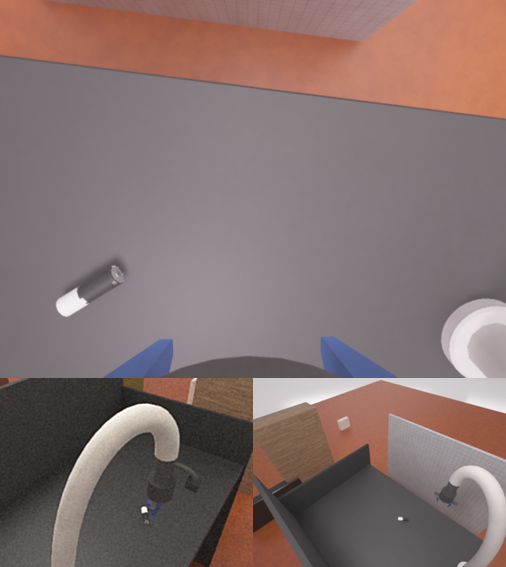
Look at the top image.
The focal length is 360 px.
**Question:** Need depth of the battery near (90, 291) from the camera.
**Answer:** It's roughly 368mm from the lens.

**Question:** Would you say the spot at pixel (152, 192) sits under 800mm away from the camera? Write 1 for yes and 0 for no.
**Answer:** 1

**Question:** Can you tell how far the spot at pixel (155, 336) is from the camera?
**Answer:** The camera is 400mm from the spot at pixel (155, 336).

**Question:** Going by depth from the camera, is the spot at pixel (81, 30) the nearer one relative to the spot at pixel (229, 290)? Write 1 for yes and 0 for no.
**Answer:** 0

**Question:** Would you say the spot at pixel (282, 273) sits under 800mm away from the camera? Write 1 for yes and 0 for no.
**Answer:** 1

